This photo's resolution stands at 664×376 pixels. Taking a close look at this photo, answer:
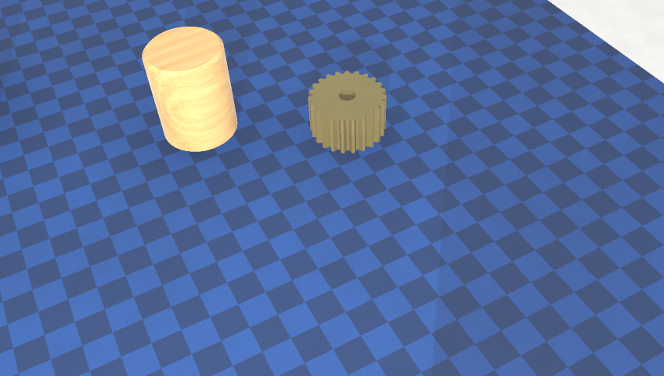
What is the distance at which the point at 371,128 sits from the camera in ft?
1.004

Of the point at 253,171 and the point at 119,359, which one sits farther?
the point at 253,171

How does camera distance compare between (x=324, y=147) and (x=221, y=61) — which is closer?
(x=221, y=61)

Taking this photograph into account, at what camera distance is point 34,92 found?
351 millimetres

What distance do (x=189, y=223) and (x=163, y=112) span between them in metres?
0.054

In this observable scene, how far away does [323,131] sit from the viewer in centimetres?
30.8

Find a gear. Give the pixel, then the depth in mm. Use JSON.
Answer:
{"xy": [348, 111], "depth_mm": 303}

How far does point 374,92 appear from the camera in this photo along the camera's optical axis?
311mm

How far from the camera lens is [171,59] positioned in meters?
0.288

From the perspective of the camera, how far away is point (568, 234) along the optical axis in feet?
0.907

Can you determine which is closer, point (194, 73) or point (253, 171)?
point (194, 73)

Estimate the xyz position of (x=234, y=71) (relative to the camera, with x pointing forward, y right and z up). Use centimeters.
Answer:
(35.7, -5.2, 6.2)

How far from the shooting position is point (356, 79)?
0.318 m

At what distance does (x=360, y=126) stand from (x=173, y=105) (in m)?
0.083

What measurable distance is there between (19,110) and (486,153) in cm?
23.3

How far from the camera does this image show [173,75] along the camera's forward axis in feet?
0.927

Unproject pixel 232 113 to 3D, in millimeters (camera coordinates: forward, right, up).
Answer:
(315, -47, 35)

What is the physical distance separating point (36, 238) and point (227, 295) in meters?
0.089
